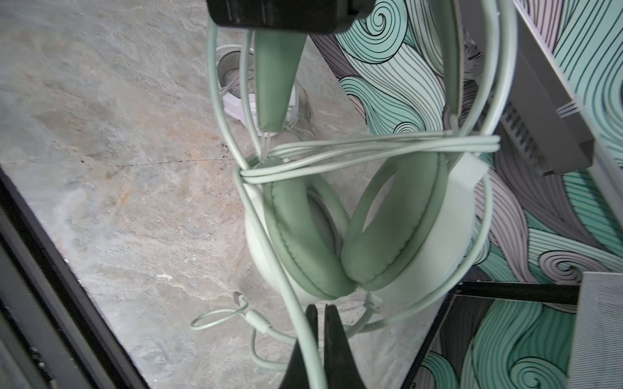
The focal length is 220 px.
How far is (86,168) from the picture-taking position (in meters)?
0.360

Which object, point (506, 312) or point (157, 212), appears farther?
point (506, 312)

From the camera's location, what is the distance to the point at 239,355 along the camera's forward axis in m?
0.383

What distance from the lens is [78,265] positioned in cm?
32.5

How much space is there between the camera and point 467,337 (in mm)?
592

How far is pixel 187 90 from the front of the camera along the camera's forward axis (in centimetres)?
47.1

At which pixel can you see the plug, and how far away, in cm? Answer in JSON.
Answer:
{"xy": [238, 296], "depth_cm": 40.4}

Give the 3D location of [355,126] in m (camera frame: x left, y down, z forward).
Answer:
(-0.109, -0.188, 0.680)

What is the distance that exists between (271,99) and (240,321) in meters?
0.381

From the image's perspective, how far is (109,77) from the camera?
411 millimetres

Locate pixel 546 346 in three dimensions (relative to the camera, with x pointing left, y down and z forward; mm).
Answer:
(-487, 313, 471)

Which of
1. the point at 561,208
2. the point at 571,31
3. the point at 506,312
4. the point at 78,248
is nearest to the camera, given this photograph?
the point at 78,248

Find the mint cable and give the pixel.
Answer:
(371,148)

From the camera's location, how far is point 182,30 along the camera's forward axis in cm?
50.5

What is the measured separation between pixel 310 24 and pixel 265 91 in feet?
0.336

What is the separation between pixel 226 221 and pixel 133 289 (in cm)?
16.7

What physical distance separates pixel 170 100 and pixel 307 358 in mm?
539

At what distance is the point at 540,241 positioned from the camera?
20.88 inches

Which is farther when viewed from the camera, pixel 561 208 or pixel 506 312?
pixel 506 312
